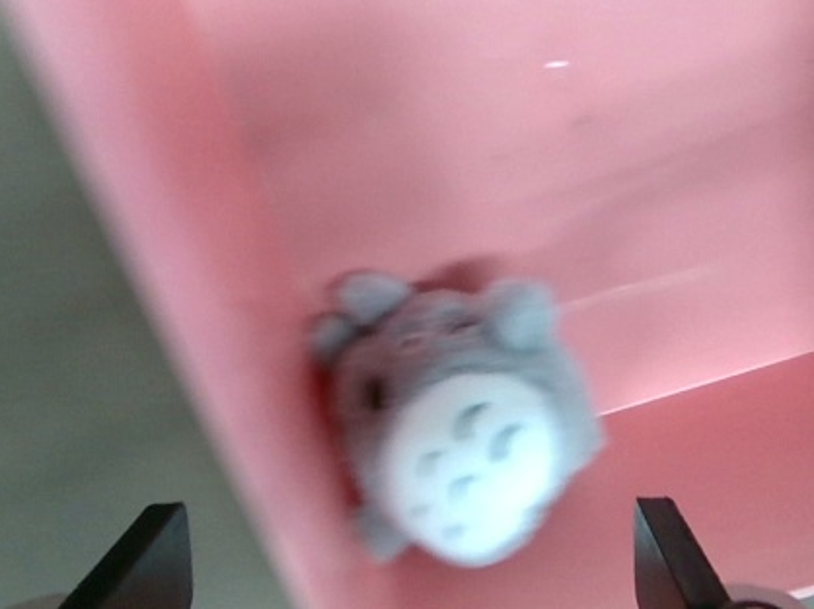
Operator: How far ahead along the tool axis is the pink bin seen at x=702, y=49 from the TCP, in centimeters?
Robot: 11.2 centimeters more.
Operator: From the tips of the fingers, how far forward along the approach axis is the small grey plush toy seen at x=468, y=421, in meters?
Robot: Looks like 0.064 meters.
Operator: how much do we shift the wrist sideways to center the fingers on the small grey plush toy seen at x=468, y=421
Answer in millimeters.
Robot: Around 13 millimeters right.
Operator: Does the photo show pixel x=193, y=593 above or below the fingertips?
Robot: Pixel x=193, y=593 appears below the fingertips in the photo.
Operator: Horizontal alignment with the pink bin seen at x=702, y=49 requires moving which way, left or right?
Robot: Should be right.
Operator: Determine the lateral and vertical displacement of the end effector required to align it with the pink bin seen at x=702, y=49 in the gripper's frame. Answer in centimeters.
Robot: Shift 9.6 centimeters right and 11.4 centimeters up.
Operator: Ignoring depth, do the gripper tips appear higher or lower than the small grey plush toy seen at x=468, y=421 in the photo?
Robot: The gripper tips are lower in the photo.
